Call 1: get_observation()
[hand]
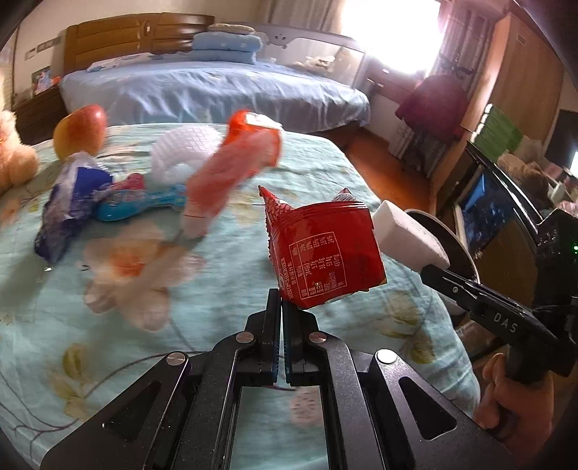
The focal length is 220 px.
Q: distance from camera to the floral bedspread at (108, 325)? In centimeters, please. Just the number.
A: 11.1
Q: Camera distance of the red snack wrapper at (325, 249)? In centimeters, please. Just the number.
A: 10.0
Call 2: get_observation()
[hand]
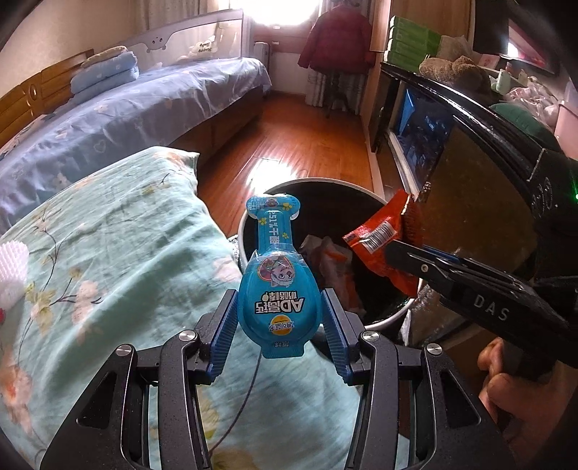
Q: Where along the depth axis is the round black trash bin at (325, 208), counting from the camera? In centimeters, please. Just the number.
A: 30.7
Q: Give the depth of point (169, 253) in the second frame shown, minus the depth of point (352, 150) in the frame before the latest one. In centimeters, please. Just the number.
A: -158.0
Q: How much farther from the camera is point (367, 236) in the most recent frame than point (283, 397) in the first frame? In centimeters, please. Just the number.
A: 5.1
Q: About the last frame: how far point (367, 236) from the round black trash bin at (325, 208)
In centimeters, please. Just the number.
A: 15.0
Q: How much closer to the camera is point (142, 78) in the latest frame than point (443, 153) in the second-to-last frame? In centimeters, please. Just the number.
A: 65.2
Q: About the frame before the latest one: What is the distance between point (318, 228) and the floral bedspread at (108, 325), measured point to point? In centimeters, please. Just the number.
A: 15.0
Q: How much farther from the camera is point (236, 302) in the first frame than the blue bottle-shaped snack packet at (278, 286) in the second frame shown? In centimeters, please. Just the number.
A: 3.8
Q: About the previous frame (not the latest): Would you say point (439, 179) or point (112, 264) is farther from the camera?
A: point (439, 179)
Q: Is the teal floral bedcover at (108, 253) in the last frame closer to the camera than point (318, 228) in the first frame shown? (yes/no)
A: No
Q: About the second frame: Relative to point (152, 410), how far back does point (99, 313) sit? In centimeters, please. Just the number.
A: 3.0
